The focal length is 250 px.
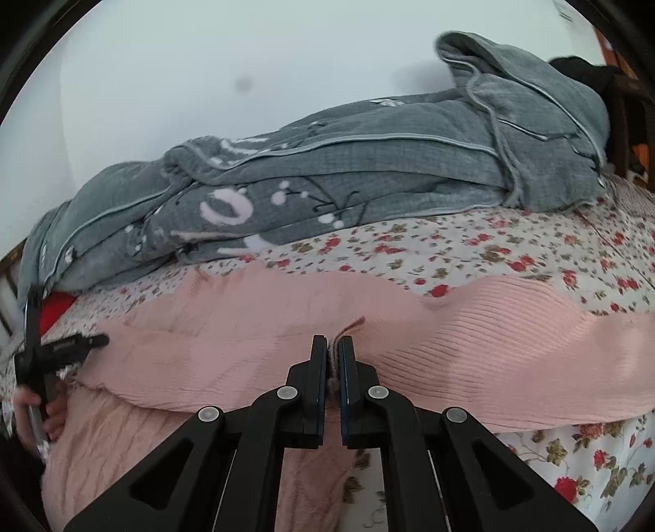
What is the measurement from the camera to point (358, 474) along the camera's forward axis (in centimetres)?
9.6

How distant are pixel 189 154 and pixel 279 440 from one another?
19.87 inches

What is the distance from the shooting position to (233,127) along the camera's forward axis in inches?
23.25

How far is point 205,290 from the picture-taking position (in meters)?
0.30

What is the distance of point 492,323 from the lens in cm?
12.2

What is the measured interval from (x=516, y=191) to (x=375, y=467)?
398 millimetres

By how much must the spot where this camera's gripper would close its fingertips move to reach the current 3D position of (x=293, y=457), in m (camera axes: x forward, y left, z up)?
(-0.021, 0.022, -0.058)

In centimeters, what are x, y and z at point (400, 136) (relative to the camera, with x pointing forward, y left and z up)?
(30.0, -9.3, 19.5)

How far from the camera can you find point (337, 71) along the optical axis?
19.96 inches

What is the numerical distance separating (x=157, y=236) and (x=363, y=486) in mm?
494

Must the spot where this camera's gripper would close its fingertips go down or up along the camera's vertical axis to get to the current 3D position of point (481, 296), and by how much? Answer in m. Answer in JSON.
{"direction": "up", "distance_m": 0.026}

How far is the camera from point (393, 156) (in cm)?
31.5

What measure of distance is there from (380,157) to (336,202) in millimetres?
92

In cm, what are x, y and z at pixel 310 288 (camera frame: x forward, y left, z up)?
(25.4, 2.2, -1.0)

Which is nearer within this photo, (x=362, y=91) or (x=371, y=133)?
(x=371, y=133)

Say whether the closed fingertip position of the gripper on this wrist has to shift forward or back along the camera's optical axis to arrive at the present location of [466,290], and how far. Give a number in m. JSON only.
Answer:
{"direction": "forward", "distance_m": 0.027}

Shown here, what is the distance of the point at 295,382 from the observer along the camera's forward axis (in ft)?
0.30

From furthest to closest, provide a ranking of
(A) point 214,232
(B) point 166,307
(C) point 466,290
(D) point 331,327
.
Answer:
(A) point 214,232
(B) point 166,307
(D) point 331,327
(C) point 466,290

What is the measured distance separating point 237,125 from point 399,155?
53.1cm

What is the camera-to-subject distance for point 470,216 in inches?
12.59

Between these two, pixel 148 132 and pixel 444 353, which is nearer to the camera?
pixel 444 353

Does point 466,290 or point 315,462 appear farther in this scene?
point 466,290

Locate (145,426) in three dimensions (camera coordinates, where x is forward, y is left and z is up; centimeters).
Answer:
(13.3, 14.8, -11.7)

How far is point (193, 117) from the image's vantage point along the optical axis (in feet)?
1.85

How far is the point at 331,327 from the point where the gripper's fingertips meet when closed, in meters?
0.06

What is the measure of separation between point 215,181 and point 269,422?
42.9cm

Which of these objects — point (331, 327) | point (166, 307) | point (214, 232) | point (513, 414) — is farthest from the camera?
point (214, 232)
